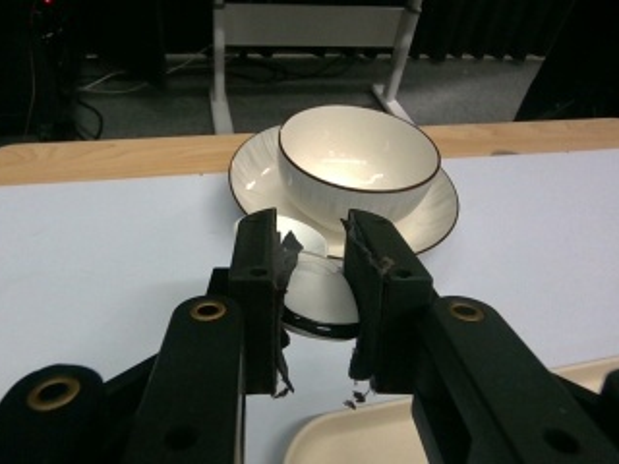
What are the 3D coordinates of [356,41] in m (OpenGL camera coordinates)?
(0.187, 0.769, -1.713)

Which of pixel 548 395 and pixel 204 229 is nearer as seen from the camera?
pixel 548 395

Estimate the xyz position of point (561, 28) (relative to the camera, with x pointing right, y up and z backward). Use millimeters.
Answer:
(767, 625, -1348)

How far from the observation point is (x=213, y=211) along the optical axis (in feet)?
1.10

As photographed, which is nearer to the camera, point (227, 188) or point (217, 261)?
point (217, 261)

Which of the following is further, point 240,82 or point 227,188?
point 240,82

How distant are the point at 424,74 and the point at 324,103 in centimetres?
68.0

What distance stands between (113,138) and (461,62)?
1906 mm

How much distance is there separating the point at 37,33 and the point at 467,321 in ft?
4.87

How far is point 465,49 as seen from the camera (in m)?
2.39

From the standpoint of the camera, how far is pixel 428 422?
2.91 inches

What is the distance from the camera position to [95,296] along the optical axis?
26.1cm

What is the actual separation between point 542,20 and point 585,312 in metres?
2.60

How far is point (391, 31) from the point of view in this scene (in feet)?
5.61

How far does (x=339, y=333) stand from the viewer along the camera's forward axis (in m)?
0.09

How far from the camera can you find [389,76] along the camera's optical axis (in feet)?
6.00

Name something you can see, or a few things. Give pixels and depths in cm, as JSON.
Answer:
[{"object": "small white spoon", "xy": [318, 290], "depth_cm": 9.8}, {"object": "white saucer", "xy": [432, 207], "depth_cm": 34.0}, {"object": "white bowl", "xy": [356, 161], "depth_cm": 35.1}]

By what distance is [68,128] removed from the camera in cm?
141.7
